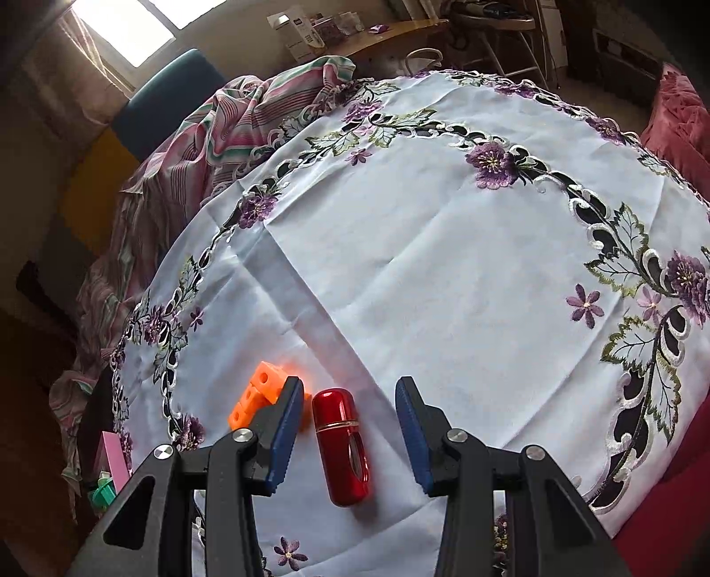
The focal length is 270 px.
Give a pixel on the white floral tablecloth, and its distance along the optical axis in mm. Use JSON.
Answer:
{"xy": [443, 266], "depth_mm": 181}

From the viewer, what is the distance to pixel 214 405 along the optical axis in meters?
0.222

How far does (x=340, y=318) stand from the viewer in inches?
7.83

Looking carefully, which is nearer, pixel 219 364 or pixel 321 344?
pixel 321 344

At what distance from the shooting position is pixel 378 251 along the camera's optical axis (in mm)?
210

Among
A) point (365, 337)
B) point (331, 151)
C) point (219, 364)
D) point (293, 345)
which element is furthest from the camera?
point (331, 151)

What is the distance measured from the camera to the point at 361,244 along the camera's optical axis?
220 mm

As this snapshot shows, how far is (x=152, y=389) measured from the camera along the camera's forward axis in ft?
0.915

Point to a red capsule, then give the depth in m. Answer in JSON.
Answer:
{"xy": [341, 448], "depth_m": 0.138}

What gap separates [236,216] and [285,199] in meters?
0.081

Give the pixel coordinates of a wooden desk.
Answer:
[390, 31]

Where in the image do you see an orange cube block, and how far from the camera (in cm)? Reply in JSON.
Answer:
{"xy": [254, 395], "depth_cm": 18.0}

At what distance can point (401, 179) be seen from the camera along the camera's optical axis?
23.2 centimetres

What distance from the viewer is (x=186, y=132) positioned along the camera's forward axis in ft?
1.297

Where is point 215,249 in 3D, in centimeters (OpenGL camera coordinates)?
(-17.4, 8.0, -32.0)

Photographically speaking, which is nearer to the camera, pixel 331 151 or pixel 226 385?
pixel 226 385

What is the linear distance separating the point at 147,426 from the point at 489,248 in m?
0.419

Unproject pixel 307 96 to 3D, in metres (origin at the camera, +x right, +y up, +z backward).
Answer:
(-0.068, 0.356, -0.349)

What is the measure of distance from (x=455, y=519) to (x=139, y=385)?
417 millimetres

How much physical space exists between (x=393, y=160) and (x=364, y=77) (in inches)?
12.38

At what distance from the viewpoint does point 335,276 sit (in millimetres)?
217
